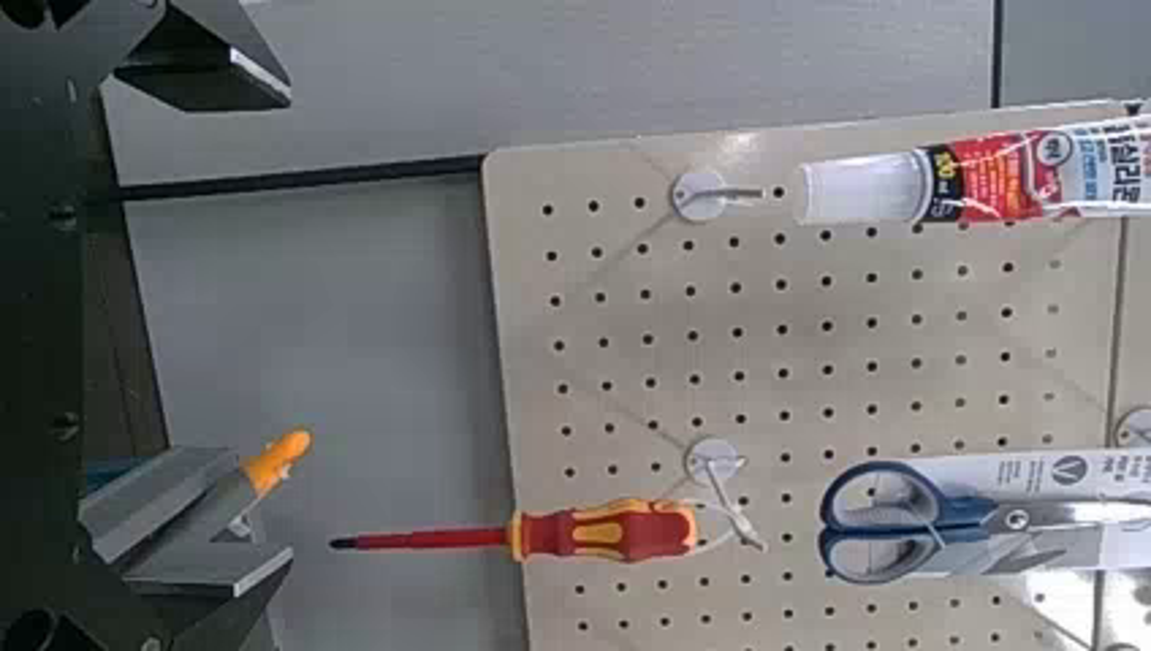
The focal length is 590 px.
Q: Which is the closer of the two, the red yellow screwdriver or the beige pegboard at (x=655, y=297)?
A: The red yellow screwdriver.
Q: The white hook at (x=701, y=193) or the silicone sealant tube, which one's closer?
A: The silicone sealant tube.
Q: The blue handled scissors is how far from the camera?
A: 30.3 cm.
